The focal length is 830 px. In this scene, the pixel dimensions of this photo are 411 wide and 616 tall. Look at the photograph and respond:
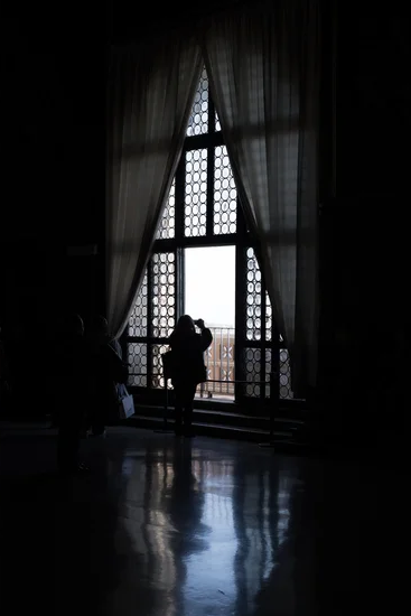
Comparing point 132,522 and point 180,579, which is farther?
point 132,522

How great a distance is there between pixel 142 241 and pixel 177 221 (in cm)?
53

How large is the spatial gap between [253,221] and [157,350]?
242 centimetres

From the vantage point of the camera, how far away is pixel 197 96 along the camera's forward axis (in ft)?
33.7

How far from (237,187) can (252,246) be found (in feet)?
2.28

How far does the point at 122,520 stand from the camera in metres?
5.59

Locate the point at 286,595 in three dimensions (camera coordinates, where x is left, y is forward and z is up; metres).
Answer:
(-0.40, 4.08, -1.42)

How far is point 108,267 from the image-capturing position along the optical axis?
35.5 ft

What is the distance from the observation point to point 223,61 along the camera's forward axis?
377 inches

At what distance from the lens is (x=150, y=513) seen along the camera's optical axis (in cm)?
580

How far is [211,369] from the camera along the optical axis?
10.2 m

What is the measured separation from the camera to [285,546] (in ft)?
16.3

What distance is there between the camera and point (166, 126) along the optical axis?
10.2 metres

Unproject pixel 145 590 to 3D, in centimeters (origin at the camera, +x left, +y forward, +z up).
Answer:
(30, 413, -141)

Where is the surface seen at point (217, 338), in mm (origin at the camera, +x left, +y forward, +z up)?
(-151, 10183, -378)

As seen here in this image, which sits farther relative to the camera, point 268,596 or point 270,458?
point 270,458

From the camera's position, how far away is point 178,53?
1005 centimetres

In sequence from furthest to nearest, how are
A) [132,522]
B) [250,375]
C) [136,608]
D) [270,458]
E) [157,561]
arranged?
[250,375] → [270,458] → [132,522] → [157,561] → [136,608]

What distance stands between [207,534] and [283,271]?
418 centimetres

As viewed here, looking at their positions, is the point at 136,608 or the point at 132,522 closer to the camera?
the point at 136,608

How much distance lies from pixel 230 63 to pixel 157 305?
3128 mm

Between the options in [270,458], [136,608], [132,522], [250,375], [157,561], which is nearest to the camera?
[136,608]

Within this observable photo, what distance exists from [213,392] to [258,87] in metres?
3.69
